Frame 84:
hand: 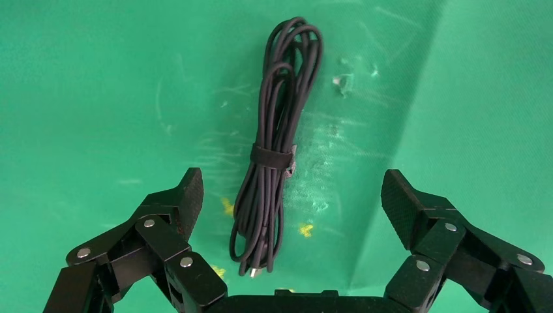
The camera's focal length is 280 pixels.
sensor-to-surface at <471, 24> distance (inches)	7.8
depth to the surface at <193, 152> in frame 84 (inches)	8.9
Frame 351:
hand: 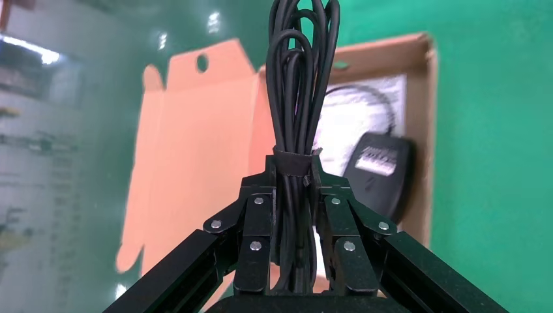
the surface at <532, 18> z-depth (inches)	8.6
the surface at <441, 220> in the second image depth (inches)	9.6
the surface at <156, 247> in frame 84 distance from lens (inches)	3.7
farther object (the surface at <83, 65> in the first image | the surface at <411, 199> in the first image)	surface at <83, 65> in the first image
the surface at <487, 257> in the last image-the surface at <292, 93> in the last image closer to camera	surface at <292, 93> in the last image
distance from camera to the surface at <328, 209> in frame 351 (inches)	4.5
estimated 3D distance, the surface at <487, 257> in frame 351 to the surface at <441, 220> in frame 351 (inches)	1.6
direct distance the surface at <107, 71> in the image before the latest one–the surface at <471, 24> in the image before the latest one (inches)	10.7
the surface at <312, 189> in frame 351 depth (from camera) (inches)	5.6
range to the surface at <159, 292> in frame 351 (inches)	3.1
